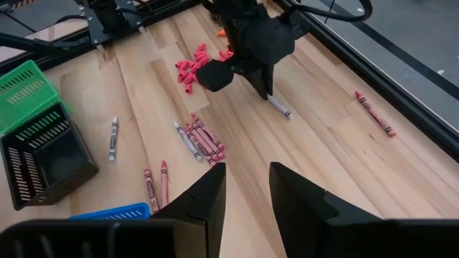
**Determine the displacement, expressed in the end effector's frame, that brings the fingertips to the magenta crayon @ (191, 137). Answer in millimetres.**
70 mm left, 91 mm down, 264 mm forward.

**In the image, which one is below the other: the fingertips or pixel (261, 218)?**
Pixel (261, 218).

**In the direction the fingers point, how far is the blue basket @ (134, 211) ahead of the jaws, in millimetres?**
Approx. 146 mm.

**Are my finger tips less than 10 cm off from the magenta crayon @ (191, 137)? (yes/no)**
No.

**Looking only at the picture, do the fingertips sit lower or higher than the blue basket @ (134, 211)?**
Higher.

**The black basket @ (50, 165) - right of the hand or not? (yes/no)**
No.

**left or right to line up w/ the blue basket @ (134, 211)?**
Left.

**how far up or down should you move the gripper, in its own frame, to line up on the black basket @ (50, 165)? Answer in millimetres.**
145 mm down.

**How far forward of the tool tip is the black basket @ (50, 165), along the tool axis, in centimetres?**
Approx. 26.3 cm.

